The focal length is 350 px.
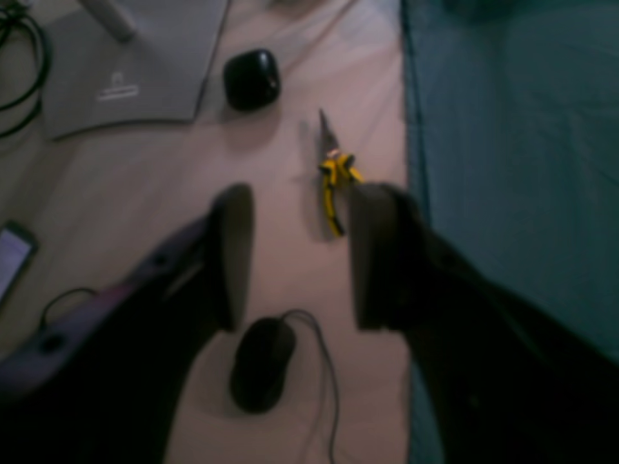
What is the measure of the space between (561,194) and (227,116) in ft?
1.365

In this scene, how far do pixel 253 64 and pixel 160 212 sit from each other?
232mm

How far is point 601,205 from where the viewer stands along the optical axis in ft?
1.156

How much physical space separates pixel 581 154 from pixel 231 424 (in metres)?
0.489

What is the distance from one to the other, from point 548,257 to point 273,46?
43.1 centimetres

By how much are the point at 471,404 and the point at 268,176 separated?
409mm

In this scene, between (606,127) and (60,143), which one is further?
(60,143)

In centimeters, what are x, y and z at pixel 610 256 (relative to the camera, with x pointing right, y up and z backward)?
(29.9, -2.5, -34.1)

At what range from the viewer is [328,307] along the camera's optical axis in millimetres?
402

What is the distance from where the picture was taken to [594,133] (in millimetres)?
368

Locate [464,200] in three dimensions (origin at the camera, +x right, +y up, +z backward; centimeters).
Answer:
(17.2, 3.5, -38.7)

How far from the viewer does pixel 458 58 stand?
0.421 metres

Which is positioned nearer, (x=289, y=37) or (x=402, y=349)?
(x=402, y=349)

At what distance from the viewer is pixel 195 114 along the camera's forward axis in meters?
0.496

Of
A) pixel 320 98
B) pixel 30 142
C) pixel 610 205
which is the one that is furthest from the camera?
pixel 30 142

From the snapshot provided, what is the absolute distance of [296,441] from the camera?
381mm

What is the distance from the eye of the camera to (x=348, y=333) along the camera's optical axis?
1.280 feet

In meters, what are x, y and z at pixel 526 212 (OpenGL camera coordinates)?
(0.231, 0.021, -0.369)

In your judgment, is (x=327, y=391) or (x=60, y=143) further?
(x=60, y=143)

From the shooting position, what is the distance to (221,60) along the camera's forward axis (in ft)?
1.655

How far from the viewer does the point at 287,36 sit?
0.487m

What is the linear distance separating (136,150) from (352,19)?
356mm

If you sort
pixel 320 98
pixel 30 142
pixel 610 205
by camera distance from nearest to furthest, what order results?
pixel 610 205, pixel 320 98, pixel 30 142
